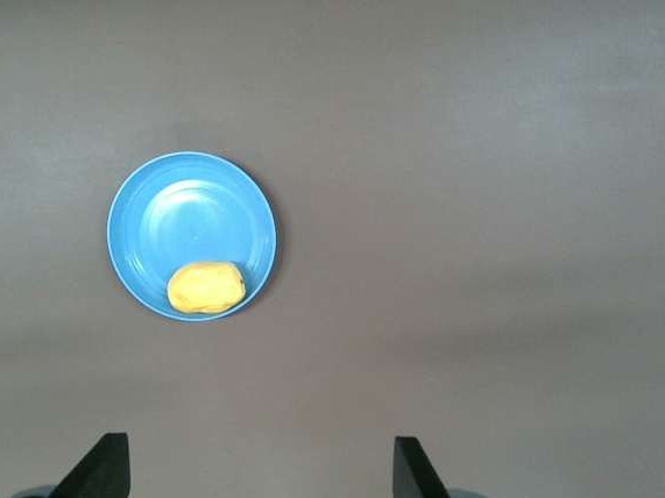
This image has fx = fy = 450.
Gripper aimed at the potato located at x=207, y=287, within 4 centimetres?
No
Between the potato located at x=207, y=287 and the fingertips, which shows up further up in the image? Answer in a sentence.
In the image, the potato located at x=207, y=287 appears further up.
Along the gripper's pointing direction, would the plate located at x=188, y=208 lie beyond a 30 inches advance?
No
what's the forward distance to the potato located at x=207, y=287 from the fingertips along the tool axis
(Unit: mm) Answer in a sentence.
The forward offset of the potato located at x=207, y=287 from the gripper's fingertips along the tool axis is 358 millimetres.
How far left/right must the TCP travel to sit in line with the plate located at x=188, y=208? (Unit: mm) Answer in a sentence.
For the fingers to line up with the plate located at x=188, y=208, the hand should shift 115 millimetres to the left.
